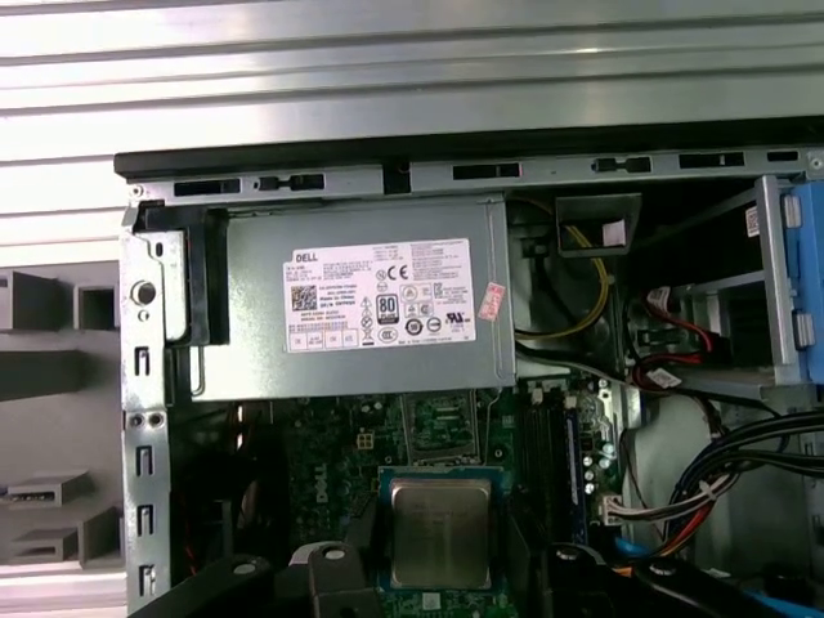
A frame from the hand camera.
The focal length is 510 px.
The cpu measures 2.8 centimeters across.
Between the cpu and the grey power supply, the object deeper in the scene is the grey power supply.
